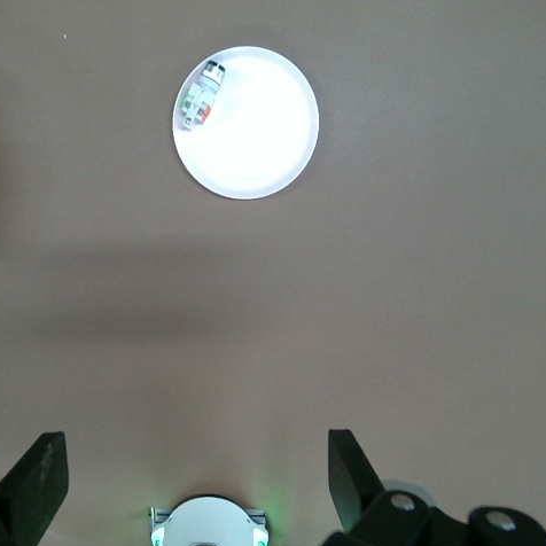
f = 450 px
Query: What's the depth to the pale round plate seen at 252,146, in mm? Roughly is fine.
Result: 575 mm.
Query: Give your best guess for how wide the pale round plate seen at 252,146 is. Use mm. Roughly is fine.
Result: 184 mm.
